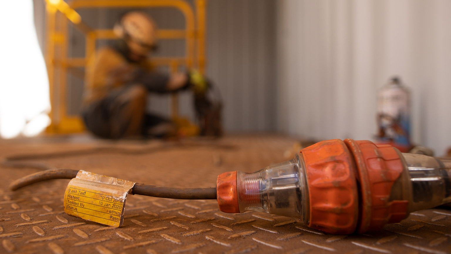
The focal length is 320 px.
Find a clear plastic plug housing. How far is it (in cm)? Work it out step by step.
Position in the image: (276, 190)
Edge pixels: (238, 190), (306, 189)
Apparent size = sqrt((306 - 238)^2 + (190 - 189)^2) = 68 px
Physical size: about 5.8 cm
Depth = focal length * physical size / apparent size = 320 * 5.8 / 68 = 27.3 cm
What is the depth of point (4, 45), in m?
2.29
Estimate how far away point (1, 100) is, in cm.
228.1
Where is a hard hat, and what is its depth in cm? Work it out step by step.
Position in the image: (137, 29)
Edge pixels: (119, 21), (156, 37)
Apparent size = sqrt((156 - 119)^2 + (37 - 21)^2) = 40 px
Physical size: about 21.7 cm
Depth = focal length * physical size / apparent size = 320 * 21.7 / 40 = 173.6 cm
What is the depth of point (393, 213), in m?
0.25
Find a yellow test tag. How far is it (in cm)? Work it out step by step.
Position in the image: (96, 198)
Edge pixels: (64, 194), (124, 202)
Apparent size = sqrt((124 - 64)^2 + (202 - 194)^2) = 61 px
Physical size: about 5.7 cm
Depth = focal length * physical size / apparent size = 320 * 5.7 / 61 = 29.9 cm
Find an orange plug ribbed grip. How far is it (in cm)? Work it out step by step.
Position in the image: (343, 185)
Edge pixels: (300, 151), (406, 216)
Apparent size = sqrt((406 - 300)^2 + (216 - 151)^2) = 124 px
Physical size: about 9.8 cm
Depth = focal length * physical size / apparent size = 320 * 9.8 / 124 = 25.3 cm
